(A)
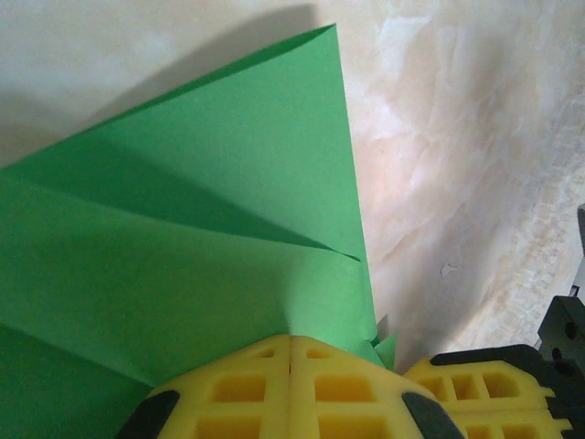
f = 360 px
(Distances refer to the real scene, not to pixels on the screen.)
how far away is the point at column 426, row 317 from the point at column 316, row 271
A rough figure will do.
3 inches
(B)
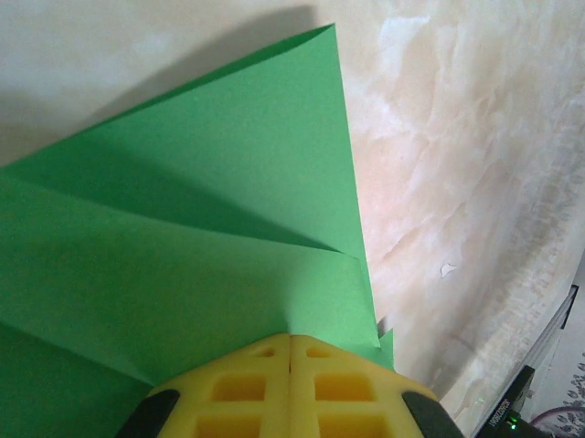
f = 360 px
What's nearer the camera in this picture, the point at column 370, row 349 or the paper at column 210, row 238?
the paper at column 210, row 238
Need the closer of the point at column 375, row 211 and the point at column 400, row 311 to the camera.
the point at column 375, row 211
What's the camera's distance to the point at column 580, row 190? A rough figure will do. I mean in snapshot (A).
13 inches
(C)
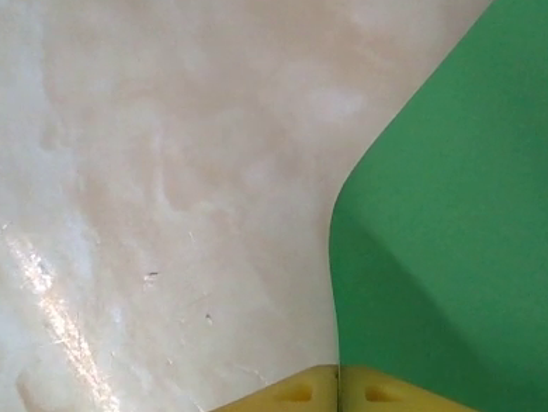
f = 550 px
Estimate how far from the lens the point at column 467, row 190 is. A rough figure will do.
5 inches
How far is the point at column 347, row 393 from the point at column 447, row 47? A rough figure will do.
4 inches
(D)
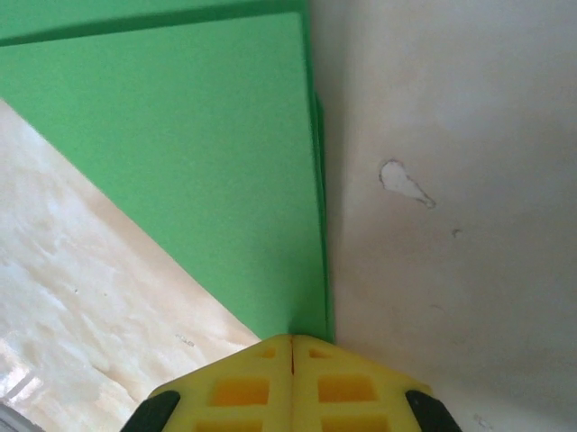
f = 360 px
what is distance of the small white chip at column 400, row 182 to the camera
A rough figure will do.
3 inches
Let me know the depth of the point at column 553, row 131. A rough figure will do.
2 inches
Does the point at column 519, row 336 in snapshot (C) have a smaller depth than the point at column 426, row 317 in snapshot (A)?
yes
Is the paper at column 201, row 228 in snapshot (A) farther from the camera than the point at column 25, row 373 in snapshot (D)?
no
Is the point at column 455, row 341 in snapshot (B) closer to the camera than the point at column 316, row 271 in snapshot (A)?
no
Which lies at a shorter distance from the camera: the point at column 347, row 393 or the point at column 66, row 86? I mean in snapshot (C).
the point at column 347, row 393
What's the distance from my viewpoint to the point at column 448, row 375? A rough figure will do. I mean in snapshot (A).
5 inches
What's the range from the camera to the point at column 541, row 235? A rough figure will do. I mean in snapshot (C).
5 inches
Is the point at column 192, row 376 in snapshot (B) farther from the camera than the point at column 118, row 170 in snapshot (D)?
no
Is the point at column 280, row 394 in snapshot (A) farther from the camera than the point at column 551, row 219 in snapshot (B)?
no
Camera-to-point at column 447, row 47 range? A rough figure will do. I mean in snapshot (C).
5 inches
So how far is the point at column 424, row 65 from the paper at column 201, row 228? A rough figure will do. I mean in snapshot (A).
3 inches
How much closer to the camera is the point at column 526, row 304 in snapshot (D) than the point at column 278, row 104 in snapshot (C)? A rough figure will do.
3 inches
